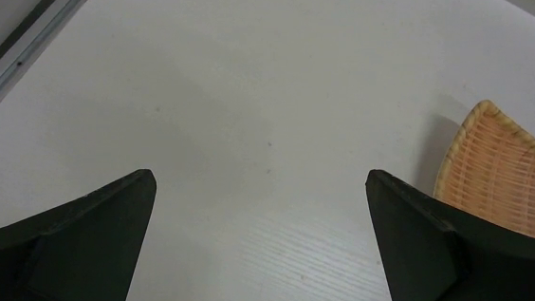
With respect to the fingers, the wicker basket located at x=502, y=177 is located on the right.
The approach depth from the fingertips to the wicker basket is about 11.2 centimeters.
